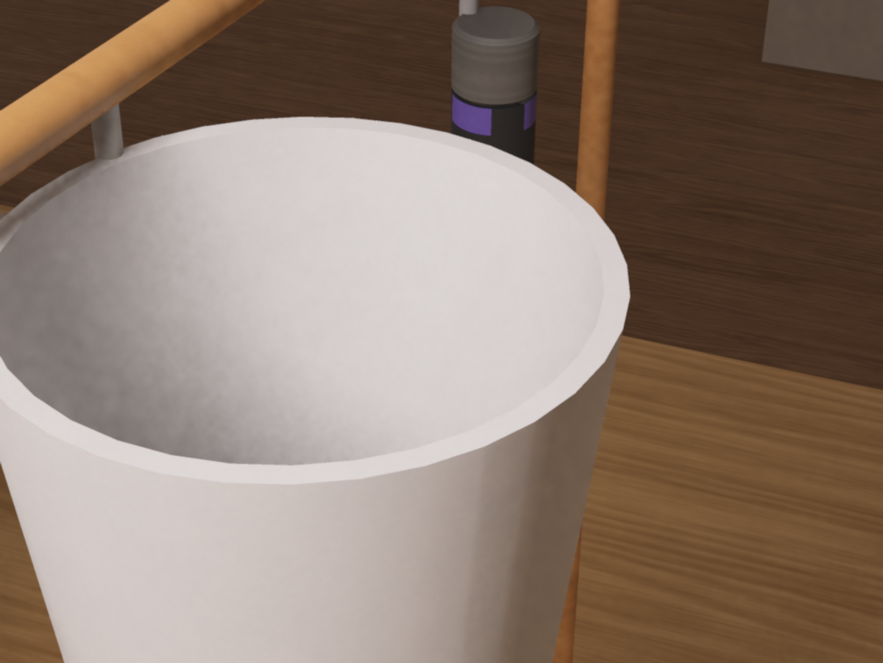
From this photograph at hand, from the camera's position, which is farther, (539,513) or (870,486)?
(870,486)

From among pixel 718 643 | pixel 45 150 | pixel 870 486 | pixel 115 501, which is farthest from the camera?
pixel 870 486

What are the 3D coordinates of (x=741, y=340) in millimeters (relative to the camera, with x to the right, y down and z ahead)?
(386, 12, 2237)

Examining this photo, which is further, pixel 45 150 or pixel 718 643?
pixel 718 643

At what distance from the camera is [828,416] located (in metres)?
0.940

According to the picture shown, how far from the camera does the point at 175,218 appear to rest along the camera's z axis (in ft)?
0.773

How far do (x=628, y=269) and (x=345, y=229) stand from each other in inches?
84.61

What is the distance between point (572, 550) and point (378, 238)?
0.055 meters

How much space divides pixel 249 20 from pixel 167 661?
2.902 meters

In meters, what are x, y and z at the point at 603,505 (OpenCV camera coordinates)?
(0.082, 0.088, 0.878)

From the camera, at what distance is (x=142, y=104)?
9.066ft

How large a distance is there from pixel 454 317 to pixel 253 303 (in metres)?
0.029

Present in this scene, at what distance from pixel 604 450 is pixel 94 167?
706 millimetres

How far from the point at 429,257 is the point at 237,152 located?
0.098 feet

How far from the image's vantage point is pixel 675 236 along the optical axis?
244.7 cm

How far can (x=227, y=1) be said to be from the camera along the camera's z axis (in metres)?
0.240

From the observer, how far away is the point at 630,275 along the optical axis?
236.3 cm

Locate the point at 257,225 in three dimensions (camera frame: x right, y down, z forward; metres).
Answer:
(-0.025, -0.015, 0.241)

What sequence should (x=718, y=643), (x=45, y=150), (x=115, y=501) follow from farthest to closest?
(x=718, y=643)
(x=45, y=150)
(x=115, y=501)

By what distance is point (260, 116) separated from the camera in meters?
2.734

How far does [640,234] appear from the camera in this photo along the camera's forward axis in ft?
8.037

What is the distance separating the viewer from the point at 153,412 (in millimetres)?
245
